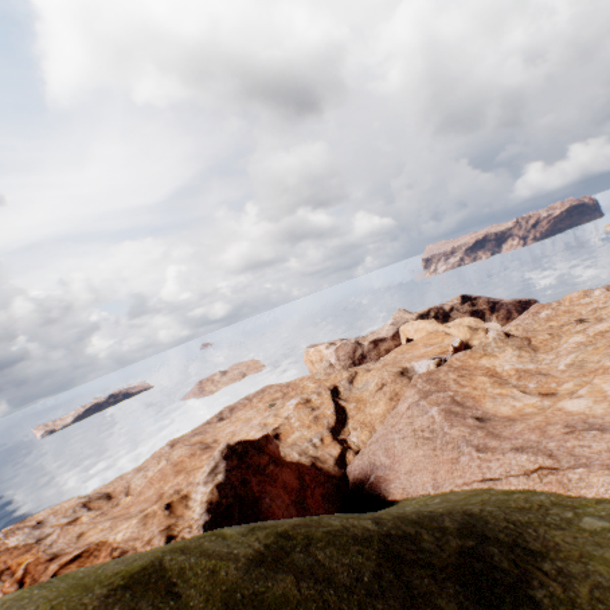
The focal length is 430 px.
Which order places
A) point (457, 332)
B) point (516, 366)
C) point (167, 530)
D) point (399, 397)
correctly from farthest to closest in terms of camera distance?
point (457, 332), point (399, 397), point (516, 366), point (167, 530)

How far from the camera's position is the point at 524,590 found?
10.9 metres

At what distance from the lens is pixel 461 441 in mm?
29228

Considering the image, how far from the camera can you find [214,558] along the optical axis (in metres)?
10.4

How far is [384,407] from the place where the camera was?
149 feet

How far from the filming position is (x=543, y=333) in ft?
160

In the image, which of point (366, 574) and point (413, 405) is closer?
point (366, 574)

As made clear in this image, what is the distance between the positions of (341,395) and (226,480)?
3439cm

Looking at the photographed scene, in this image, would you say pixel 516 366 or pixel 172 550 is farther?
pixel 516 366

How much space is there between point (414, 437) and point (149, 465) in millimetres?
32597

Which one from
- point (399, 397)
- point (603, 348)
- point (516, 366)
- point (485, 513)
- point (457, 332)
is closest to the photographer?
point (485, 513)

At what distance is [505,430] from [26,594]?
89.2ft

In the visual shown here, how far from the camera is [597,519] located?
1661 cm

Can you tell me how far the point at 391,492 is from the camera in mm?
30996

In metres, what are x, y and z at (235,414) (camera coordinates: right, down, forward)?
(-11.31, 19.08, 73.96)

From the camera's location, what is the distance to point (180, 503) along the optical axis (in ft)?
72.6

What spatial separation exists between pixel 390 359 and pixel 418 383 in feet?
83.0

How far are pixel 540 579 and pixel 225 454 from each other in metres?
19.0

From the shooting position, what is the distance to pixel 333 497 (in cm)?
3261

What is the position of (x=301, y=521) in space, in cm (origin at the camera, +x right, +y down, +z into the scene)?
(-5, 692, 1333)

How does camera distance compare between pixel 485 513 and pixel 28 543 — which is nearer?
pixel 485 513

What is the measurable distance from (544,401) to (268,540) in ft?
94.2

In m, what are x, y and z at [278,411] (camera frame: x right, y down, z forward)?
(-3.24, 14.84, 58.34)
